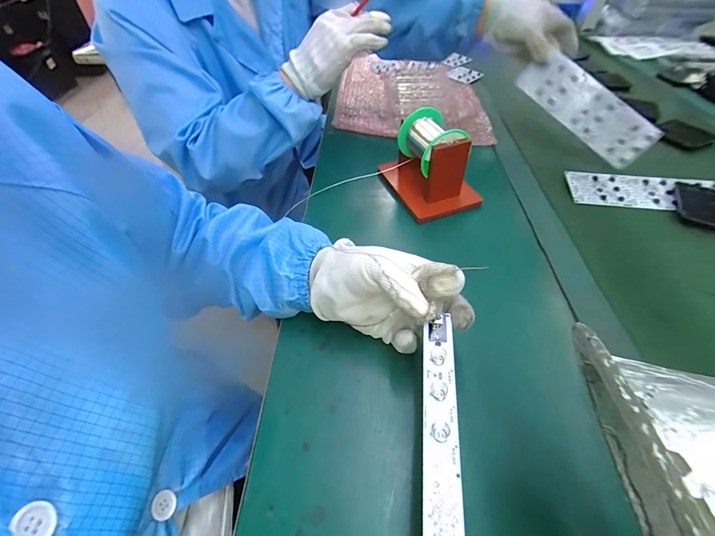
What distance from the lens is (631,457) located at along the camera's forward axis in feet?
0.62

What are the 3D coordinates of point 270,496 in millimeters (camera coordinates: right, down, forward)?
(-63, 166, 237)

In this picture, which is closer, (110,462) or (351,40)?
(110,462)

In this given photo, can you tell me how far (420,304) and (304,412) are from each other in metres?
0.14

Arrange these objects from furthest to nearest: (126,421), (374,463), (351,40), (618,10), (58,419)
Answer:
1. (618,10)
2. (351,40)
3. (374,463)
4. (126,421)
5. (58,419)

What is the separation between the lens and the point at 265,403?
0.28 metres

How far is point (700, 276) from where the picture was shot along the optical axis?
40.5cm

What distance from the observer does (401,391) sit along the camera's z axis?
0.941 feet

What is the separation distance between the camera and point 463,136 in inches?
15.52

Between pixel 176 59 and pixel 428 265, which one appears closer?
pixel 428 265

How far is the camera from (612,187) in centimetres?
47.5

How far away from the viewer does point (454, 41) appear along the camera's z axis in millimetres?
558

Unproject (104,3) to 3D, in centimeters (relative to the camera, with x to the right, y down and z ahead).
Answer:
(-33.4, -34.8, 43.0)

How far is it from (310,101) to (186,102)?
0.594ft

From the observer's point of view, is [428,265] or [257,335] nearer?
[428,265]

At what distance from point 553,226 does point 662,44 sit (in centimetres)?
100.3

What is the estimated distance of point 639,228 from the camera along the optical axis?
43.0 cm

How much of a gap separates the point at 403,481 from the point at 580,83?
599mm

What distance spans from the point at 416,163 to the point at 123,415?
429 millimetres

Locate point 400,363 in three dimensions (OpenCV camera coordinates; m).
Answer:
(0.040, 0.088, 0.301)

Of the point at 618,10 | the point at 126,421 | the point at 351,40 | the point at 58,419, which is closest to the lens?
the point at 58,419

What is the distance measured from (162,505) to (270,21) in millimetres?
707

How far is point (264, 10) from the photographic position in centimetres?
57.4
